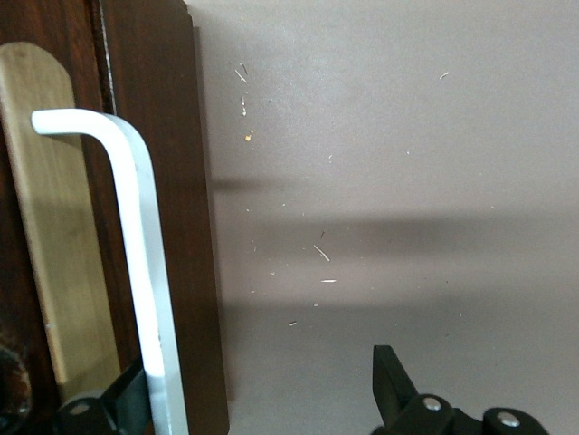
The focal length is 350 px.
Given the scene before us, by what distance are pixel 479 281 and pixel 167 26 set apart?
0.888ft

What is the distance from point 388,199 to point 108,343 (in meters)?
0.196

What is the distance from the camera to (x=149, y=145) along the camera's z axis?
17.5 cm

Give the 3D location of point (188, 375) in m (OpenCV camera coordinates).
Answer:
(-0.061, 0.091, 0.206)

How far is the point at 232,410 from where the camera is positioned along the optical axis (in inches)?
12.09

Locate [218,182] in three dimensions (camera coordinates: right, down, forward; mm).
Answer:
(-57, -30, 269)

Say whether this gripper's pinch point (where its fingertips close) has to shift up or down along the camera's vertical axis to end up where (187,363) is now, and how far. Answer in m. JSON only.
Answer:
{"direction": "down", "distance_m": 0.022}

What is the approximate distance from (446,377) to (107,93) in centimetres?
29.8

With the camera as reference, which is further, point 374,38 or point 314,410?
point 314,410

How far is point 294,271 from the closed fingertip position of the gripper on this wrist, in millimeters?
114

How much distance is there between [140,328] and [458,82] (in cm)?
23.9

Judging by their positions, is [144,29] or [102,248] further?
[144,29]

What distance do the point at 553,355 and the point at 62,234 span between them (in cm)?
32.7

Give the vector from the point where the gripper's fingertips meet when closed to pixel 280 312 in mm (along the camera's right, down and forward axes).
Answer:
(1, 11, 120)

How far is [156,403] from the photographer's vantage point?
0.425 ft

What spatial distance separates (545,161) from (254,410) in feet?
0.980

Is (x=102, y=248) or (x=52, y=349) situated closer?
(x=52, y=349)

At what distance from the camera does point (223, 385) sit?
28.0cm

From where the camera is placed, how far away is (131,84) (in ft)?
0.526

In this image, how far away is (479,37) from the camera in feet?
0.747

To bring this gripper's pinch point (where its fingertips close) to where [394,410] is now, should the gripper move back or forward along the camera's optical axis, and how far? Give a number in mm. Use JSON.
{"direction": "back", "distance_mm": 49}

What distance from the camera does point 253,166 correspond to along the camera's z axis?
26.3cm

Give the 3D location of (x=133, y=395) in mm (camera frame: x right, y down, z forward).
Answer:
(-55, 60, 120)

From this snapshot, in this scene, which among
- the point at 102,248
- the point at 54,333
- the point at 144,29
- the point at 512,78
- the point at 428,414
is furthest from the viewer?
the point at 512,78

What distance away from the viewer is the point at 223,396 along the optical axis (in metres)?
0.280

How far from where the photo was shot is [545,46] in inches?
8.82

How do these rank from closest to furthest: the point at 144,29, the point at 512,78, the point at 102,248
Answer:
the point at 102,248, the point at 144,29, the point at 512,78
